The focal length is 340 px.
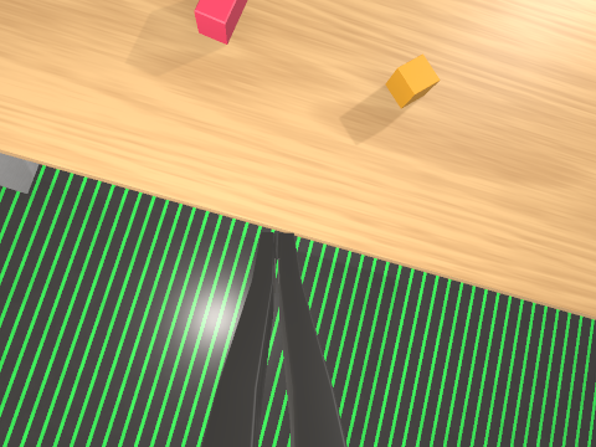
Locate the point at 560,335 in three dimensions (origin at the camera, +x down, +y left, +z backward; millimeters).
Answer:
(411, -954, -1299)

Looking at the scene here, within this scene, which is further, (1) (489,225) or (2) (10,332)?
(2) (10,332)

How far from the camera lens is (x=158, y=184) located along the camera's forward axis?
0.330m

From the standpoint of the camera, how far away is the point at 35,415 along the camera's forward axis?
101.7cm

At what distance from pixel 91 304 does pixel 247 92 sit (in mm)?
1038

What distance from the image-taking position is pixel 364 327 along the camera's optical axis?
119.9 centimetres

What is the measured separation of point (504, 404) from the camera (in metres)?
1.237

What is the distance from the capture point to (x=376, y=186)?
1.188ft

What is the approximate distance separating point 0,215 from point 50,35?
41.37 inches

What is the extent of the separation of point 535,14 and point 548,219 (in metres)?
0.243

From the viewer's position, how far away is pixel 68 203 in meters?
1.106

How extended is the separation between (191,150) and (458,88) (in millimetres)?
300

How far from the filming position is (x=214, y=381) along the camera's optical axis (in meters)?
1.106

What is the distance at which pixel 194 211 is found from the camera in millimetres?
1163

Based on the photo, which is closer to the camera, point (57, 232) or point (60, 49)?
point (60, 49)

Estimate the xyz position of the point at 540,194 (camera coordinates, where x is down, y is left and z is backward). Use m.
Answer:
(-0.032, -0.264, -0.388)
